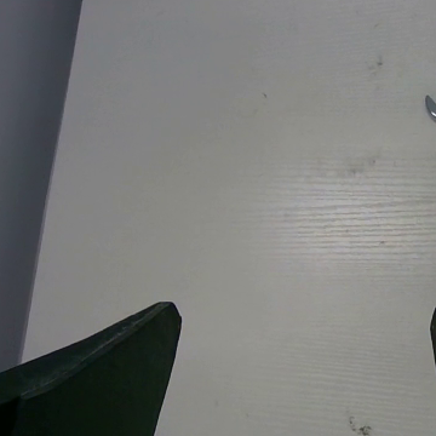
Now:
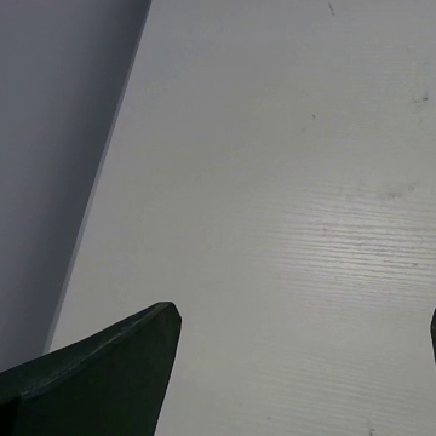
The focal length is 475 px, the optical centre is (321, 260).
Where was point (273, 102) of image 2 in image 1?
[221, 84]
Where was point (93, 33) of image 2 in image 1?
[27, 29]
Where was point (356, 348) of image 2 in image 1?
[328, 335]
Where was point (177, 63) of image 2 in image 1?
[119, 52]
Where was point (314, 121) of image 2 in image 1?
[266, 100]
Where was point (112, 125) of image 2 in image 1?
[60, 125]
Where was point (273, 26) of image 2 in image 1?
[214, 1]
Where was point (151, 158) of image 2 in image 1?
[103, 156]
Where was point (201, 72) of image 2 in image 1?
[145, 59]
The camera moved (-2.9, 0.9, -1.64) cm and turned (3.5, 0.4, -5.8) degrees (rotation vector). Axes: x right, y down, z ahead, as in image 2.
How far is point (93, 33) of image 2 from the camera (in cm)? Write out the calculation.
Same point in image 1: (27, 29)
Lens distortion: too large to triangulate
Depth ≈ 45.6 cm
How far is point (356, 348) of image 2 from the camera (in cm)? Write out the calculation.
Same point in image 1: (328, 335)
Lens distortion: small
With the camera's turn undone = (328, 335) rotated by (-3.5, -0.4, 5.8) degrees = (316, 365)
Shift in x = 316 - 356 = -40 px
Pixels from centre = 316 - 321 = -5 px
Depth = (focal length × move right - pixels from centre × move ahead) / shift = (475 × (-2.9) - (-5) × (-1.64)) / (-40) = (-1377.5 - 8.2) / (-40) = -1385.7 / (-40) = 34.6 cm
